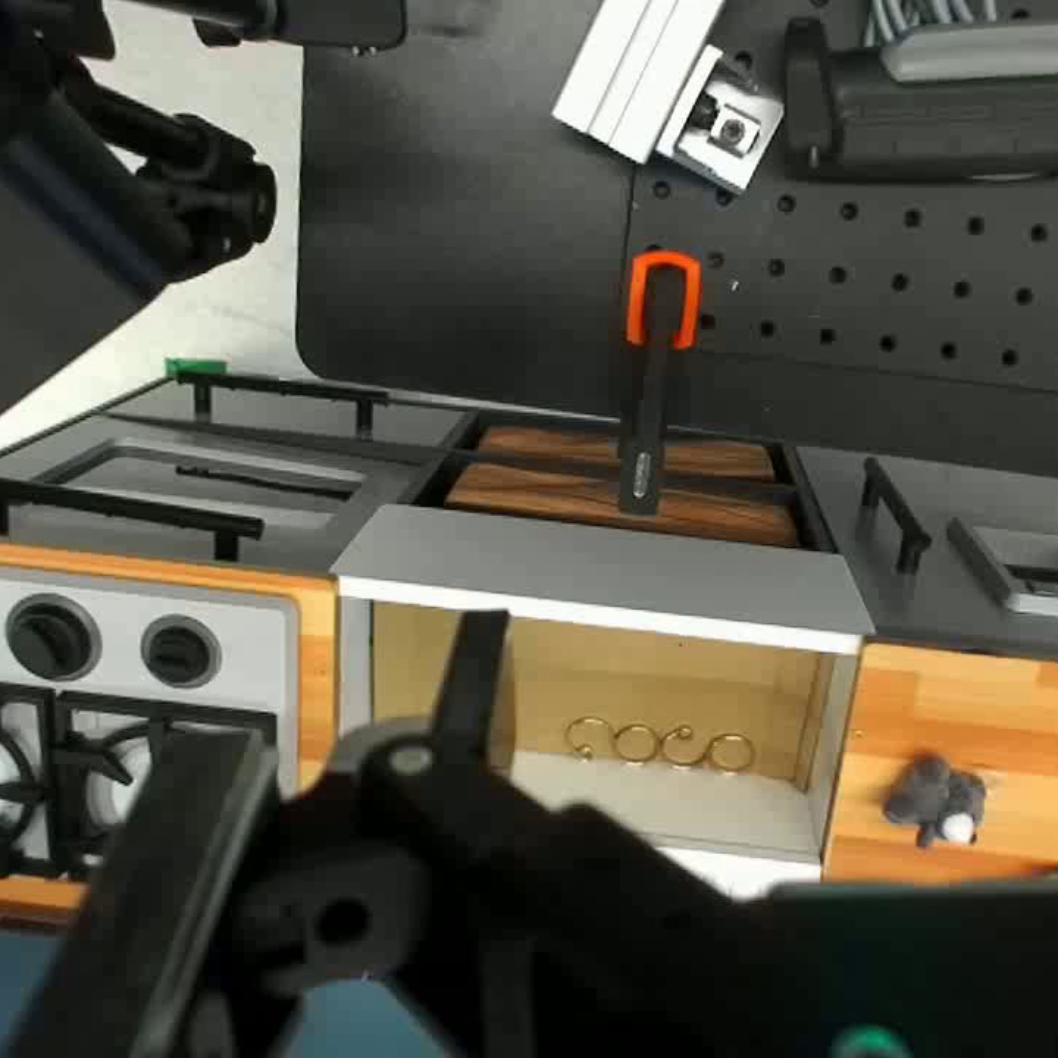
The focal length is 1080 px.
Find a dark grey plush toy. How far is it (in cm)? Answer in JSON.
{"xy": [920, 792], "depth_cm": 62.8}
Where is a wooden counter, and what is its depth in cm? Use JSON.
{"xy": [970, 716], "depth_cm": 65.2}
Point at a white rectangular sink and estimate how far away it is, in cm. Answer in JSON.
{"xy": [603, 578], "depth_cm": 73.0}
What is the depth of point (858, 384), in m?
0.46
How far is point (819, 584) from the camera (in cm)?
75.0
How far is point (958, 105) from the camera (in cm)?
39.3
